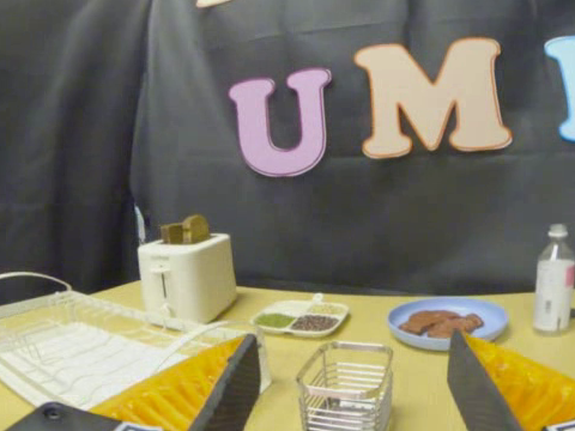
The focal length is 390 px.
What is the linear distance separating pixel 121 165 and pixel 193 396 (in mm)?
1176

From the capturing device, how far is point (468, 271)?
2.694 feet

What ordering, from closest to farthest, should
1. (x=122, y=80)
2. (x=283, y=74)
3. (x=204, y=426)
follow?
(x=204, y=426) < (x=283, y=74) < (x=122, y=80)

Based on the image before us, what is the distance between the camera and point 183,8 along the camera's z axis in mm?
1109

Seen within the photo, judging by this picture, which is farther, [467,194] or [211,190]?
[211,190]

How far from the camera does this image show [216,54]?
1095 mm

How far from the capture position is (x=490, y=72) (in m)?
0.76

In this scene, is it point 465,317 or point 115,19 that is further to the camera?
point 115,19

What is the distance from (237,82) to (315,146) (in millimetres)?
338

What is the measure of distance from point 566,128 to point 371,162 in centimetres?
47.4

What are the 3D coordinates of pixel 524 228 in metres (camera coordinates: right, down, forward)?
(0.517, 0.039, 0.751)

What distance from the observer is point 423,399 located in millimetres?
384

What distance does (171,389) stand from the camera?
0.10 m

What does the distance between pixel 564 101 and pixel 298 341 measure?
0.80 m

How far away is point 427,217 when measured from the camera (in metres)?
0.87

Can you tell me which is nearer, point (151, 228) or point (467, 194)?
point (467, 194)

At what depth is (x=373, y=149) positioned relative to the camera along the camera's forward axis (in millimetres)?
912

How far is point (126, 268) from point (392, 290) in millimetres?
791

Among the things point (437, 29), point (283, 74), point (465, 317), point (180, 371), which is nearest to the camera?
point (180, 371)

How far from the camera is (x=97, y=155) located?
1064mm

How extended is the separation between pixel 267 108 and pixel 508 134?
629 millimetres

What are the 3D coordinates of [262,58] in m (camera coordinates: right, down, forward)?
(-0.085, -0.506, 1.028)

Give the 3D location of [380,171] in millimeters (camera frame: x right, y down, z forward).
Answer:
(220, -119, 911)
